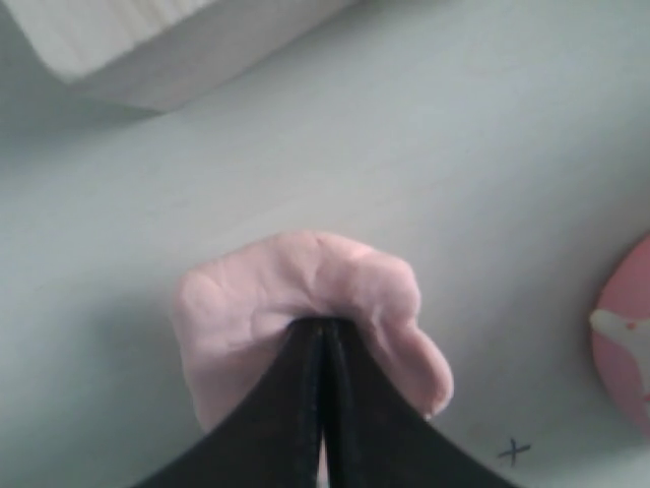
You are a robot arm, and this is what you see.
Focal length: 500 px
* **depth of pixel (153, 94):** 0.10m
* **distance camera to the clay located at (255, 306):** 0.11m
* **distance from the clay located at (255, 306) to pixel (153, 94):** 0.05m
